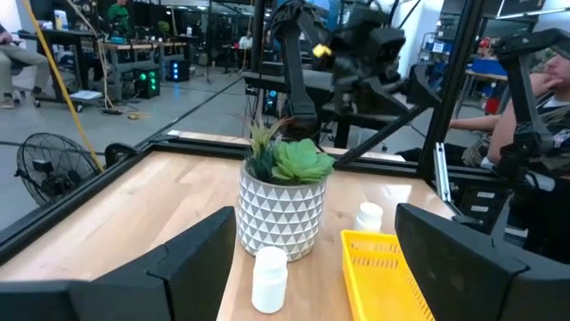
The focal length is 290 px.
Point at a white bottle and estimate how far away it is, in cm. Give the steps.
Position in the image: (270, 268)
Edge pixels: (252, 279), (286, 281)
Span in the image = √((286 - 252)² + (281 - 279)²) = 34 px
True span ≈ 3.9 cm
Distance = focal length · true span / span in the image = 290 · 3.9 / 34 = 33.3 cm
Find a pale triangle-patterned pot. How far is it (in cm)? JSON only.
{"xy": [280, 209], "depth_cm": 38.9}
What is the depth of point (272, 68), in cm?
136.4
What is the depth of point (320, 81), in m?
1.25
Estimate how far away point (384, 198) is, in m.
0.65
